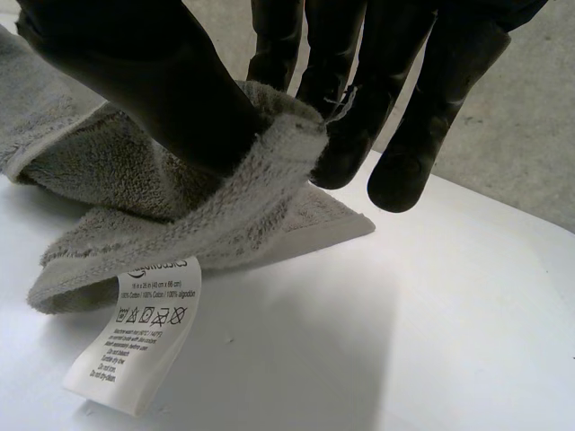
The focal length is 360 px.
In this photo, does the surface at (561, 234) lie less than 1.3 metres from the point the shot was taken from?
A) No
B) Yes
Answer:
B
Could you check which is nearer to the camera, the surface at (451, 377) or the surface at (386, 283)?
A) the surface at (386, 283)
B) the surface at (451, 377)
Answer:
B
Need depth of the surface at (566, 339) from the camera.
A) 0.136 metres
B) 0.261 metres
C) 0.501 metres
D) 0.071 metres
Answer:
B
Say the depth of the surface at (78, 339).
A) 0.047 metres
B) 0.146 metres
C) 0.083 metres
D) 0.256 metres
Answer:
B
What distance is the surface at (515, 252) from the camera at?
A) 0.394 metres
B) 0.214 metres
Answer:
A
